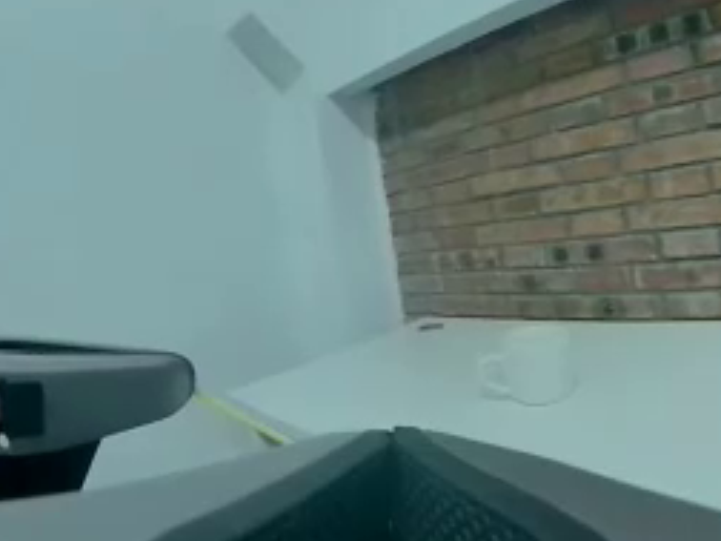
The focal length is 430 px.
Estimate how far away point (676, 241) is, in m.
0.755
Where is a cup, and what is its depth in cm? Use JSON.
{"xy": [533, 367], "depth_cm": 55.2}
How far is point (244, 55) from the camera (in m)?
1.171
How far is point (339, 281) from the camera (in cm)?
114.7
